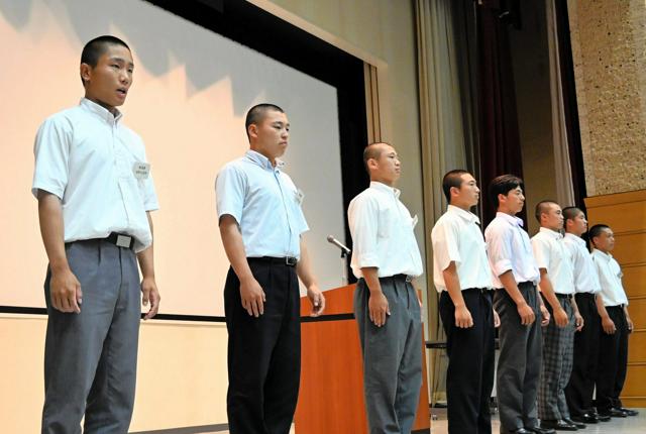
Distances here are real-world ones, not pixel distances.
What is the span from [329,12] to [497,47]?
2.25 meters

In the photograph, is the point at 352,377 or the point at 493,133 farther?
the point at 493,133

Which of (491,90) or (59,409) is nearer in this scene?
(59,409)

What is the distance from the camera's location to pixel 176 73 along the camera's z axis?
214 inches

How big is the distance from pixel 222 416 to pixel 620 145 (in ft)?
13.2

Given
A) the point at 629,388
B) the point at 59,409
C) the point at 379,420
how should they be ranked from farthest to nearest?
the point at 629,388
the point at 379,420
the point at 59,409

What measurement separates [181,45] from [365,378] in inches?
129

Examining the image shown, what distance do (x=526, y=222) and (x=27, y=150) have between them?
5064 mm

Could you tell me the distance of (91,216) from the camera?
6.54ft

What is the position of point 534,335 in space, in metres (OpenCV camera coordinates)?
(1.09, 0.61, 4.02)

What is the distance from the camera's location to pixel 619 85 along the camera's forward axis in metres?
6.75

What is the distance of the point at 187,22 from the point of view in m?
5.56

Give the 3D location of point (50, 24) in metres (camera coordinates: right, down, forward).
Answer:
(-1.61, -1.14, 4.63)

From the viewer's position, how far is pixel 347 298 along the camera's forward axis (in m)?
3.79

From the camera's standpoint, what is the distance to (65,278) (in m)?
1.87

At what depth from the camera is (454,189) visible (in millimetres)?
3762

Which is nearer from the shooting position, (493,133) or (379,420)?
(379,420)

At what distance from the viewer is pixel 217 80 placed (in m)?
5.79

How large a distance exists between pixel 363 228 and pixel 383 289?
25 centimetres

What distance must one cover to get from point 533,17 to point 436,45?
7.50 feet

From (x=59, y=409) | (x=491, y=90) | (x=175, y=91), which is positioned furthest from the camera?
(x=491, y=90)

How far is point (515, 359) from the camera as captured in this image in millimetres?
3891

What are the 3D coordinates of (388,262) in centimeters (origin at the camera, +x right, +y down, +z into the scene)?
(26, 18, 309)
